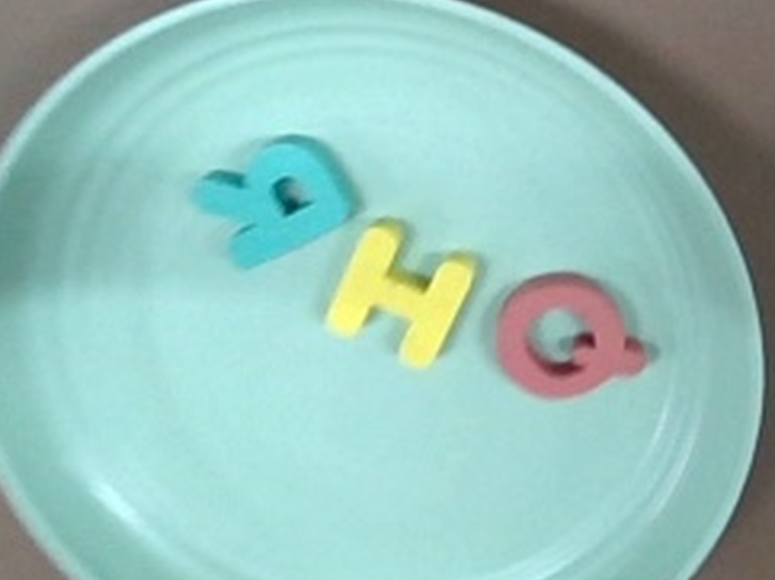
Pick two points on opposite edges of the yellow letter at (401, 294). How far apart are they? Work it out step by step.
True size ~ 3.0 cm
Edge pixels: (347, 270), (455, 319)
Apparent size = sqrt((455 - 347)**2 + (319 - 270)**2) = 119 px
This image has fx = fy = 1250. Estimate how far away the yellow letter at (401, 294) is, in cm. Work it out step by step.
Depth = focal length * true size / apparent size = 1250 * 3.0 / 119 = 31.5 cm
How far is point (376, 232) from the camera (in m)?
0.31
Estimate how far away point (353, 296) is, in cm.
31.2
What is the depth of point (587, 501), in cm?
33.5
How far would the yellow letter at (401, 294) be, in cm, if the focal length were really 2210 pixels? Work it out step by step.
Depth = focal length * true size / apparent size = 2210 * 3.0 / 119 = 55.7 cm
